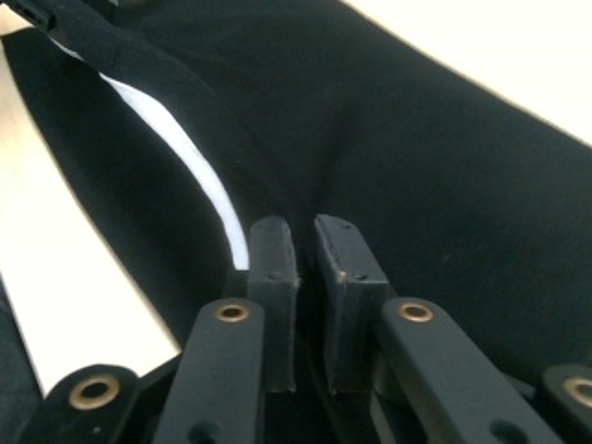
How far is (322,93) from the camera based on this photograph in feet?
0.79

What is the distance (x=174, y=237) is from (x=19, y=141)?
0.12 m

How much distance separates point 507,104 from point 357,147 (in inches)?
3.66

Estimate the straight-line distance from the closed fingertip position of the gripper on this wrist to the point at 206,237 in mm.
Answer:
83

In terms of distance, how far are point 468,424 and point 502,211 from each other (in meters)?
0.17

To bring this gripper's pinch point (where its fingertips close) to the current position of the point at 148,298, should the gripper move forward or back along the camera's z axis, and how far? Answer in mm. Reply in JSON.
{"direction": "forward", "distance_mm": 56}

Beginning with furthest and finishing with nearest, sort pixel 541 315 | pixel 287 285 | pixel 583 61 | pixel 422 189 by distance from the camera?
pixel 583 61 > pixel 422 189 > pixel 541 315 > pixel 287 285

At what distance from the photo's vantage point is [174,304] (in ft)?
0.55

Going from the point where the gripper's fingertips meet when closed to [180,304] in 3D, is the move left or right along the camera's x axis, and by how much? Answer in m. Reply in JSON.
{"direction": "left", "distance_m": 0.049}

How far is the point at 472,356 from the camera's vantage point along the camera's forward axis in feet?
0.21

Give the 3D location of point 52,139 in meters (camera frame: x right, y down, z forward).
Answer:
(-0.136, -0.046, 0.214)

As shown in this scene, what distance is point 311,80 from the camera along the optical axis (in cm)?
24.8

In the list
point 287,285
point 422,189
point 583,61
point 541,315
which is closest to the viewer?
point 287,285

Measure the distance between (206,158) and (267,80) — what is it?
0.260 feet

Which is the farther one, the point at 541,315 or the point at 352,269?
the point at 541,315

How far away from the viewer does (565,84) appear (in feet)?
0.82

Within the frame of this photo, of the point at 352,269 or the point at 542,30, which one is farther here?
the point at 542,30

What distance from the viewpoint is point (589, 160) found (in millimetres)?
220

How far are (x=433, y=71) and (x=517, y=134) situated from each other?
63mm

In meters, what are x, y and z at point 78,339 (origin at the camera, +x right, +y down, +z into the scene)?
(-0.090, 0.048, 0.158)

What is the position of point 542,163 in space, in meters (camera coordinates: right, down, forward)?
(0.127, -0.030, 0.218)

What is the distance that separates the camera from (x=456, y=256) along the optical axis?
190mm

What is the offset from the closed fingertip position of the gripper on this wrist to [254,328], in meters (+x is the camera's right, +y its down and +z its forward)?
(-0.007, 0.009, -0.046)

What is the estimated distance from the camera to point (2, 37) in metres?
0.26

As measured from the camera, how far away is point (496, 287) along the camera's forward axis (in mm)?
183

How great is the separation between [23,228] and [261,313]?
0.17 metres
